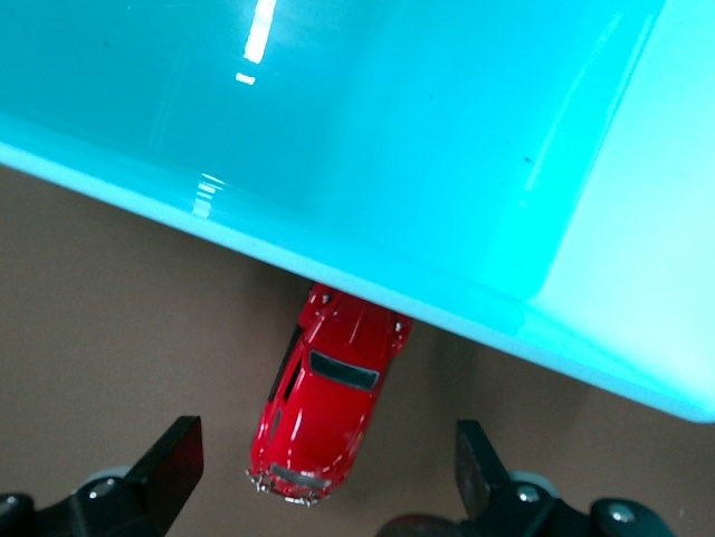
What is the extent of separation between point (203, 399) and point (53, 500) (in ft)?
0.25

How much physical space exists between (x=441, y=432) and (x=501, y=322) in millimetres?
76

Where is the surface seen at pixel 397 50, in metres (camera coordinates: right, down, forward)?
(0.016, -0.093, 0.183)

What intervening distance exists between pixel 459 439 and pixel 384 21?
0.17m

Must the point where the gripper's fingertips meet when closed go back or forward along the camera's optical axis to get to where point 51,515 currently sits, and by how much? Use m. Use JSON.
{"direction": "back", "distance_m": 0.061}

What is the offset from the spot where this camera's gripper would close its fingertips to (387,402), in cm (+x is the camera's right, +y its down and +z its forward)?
(2.3, -0.2, 2.7)

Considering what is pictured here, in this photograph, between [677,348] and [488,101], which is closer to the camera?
[677,348]

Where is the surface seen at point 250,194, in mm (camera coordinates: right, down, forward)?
(-46, -32, 182)

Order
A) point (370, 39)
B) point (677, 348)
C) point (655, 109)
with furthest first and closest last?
point (370, 39), point (655, 109), point (677, 348)

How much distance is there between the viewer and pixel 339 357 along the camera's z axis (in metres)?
0.15

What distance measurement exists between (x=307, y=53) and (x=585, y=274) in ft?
0.47

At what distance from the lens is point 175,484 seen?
0.13 m

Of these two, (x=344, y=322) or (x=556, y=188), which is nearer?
(x=344, y=322)

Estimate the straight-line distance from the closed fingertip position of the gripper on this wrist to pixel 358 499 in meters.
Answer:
0.05

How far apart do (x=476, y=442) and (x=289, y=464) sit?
65mm

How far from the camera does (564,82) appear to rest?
190 millimetres

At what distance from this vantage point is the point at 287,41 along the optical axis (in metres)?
0.18

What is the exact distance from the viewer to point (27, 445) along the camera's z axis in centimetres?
18.1

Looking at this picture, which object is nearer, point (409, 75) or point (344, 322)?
point (344, 322)

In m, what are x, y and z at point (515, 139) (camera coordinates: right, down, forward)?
(0.069, -0.058, 0.191)

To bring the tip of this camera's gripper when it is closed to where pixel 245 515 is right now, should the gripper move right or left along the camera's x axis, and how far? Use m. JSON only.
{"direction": "left", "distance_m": 0.040}

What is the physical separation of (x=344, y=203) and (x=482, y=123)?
7.0 cm

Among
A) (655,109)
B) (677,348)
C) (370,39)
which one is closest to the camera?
(677,348)

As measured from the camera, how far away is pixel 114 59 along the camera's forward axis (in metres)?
0.17

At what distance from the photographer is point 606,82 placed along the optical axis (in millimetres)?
182

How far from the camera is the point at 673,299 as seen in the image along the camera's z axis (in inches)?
5.00

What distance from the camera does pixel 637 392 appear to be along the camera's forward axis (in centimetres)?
11.0
